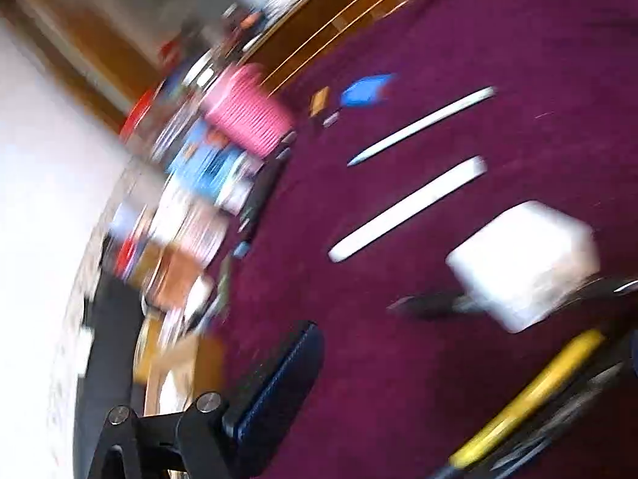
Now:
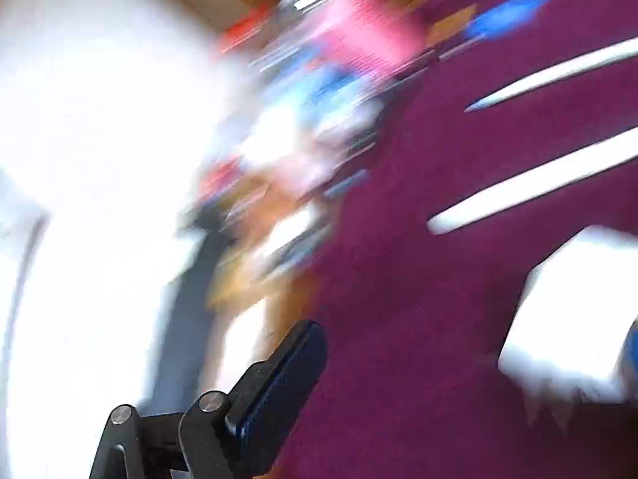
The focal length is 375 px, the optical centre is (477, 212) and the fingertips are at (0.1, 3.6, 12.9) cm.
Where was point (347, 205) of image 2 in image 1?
[253, 260]
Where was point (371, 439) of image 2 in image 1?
[307, 445]
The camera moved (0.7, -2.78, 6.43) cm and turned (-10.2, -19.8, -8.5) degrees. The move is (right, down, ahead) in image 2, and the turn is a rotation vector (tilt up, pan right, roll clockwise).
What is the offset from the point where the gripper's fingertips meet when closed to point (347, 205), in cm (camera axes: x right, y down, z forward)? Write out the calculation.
Same point in image 1: (253, 260)
Lens distortion: too large to triangulate
Depth by eye ≈ 35.9 cm
Right of the camera ≈ -12.9 cm
Down from the camera ≈ -0.8 cm
Offset = (right, down, depth) − fingertips = (-12.9, -0.8, 35.9) − (0.1, 3.6, 12.9) = (-13.0, -4.4, 23.0) cm
Would closing now pinch that exact spot? no
